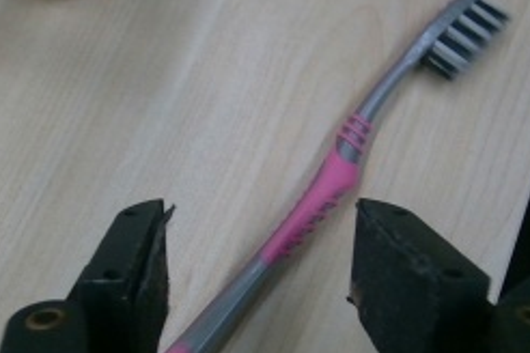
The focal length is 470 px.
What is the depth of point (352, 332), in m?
0.130
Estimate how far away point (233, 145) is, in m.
0.149
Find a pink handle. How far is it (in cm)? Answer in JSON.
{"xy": [339, 173], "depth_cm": 13.5}
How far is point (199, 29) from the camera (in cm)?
16.2
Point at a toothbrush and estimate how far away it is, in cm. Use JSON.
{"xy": [464, 26], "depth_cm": 14.0}
